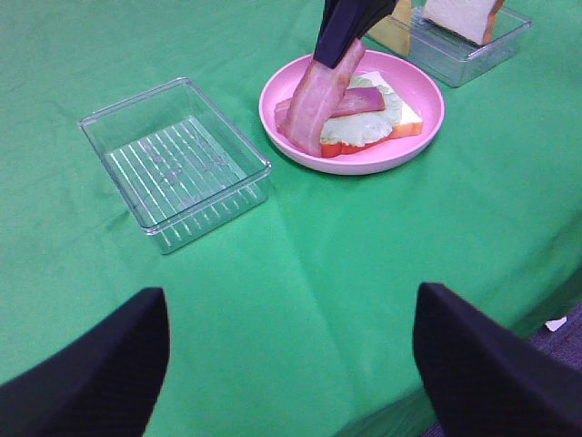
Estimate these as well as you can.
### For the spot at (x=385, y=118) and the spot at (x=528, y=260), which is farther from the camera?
The spot at (x=385, y=118).

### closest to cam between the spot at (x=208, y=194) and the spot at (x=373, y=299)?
The spot at (x=373, y=299).

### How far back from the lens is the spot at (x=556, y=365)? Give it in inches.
3.1 inches.

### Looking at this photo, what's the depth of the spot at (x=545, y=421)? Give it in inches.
2.5 inches.

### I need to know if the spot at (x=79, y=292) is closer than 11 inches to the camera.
No.

